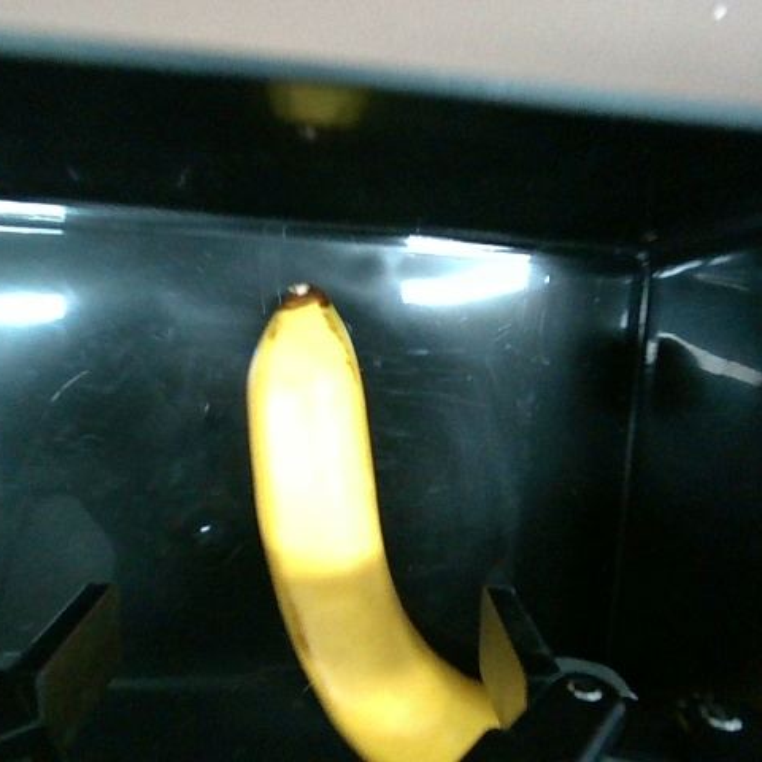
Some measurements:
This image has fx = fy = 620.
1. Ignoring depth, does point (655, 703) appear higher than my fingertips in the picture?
no
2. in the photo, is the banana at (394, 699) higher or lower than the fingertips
lower
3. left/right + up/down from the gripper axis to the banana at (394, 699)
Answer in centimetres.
right by 2.7 cm / down by 3.0 cm
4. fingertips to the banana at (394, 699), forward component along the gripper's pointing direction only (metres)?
0.012 m
